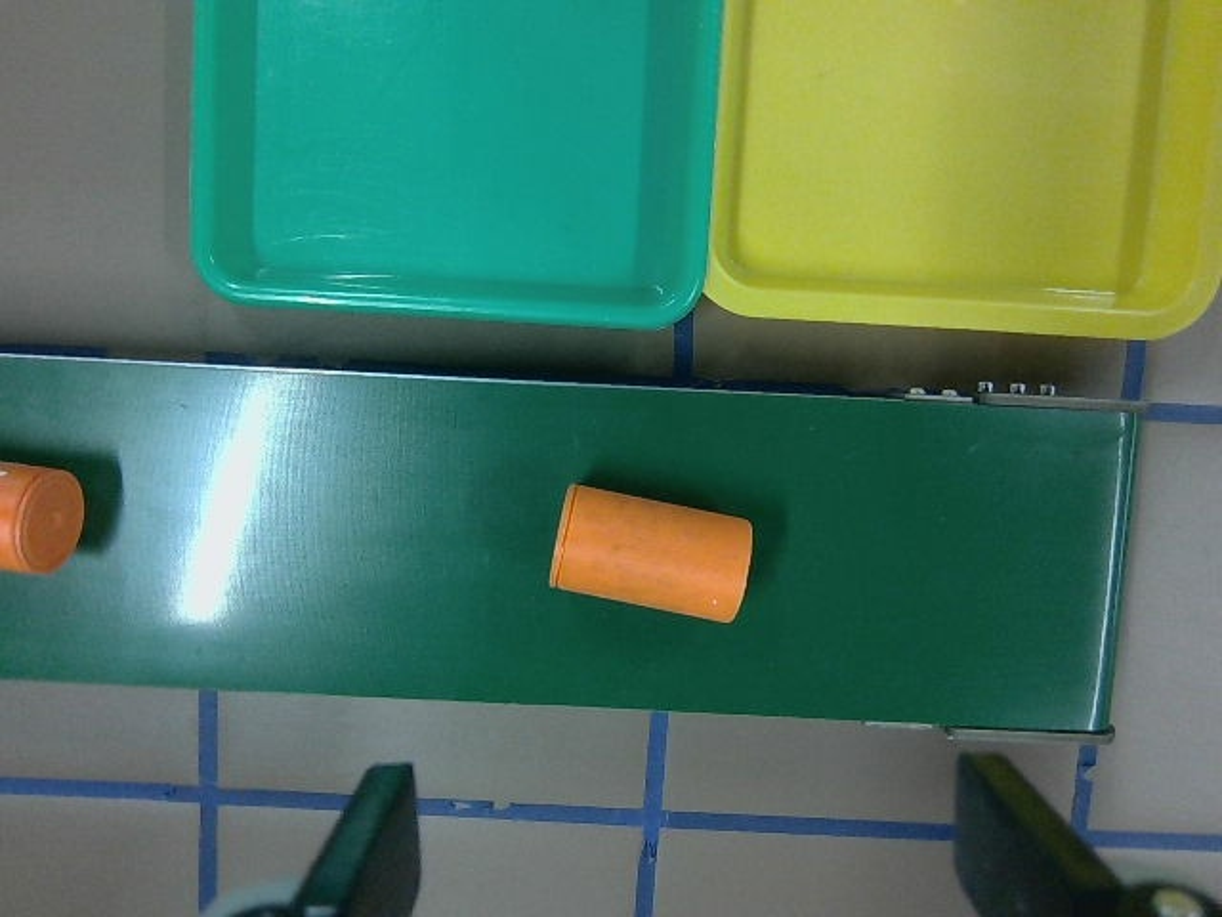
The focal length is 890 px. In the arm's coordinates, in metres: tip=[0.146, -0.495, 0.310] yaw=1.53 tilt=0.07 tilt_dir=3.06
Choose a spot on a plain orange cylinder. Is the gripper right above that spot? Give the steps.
Plain orange cylinder: at (625, 549)
Spot straight below the gripper: (643, 573)
Gap right in the image: about -0.007 m
Gap up in the image: about 0.011 m
Image right, in the arm's axes = (cos(yaw), sin(yaw)) = (cos(1.53), sin(1.53)) = (0.041, 0.999)
Image up, in the arm's axes = (-sin(yaw), cos(yaw)) = (-0.999, 0.041)
Move = gap right * image right + gap up * image up = -0.007 * (0.041, 0.999) + 0.011 * (-0.999, 0.041) = (-0.011, -0.007) m
Goal = tip + move = (0.146, -0.495) + (-0.011, -0.007) = (0.135, -0.502) m
Distance to move = sqrt((-0.011)^2 + (-0.007)^2) = 0.013 m
Lined up (within 0.02 m)? 0.013 < 0.02, so yes
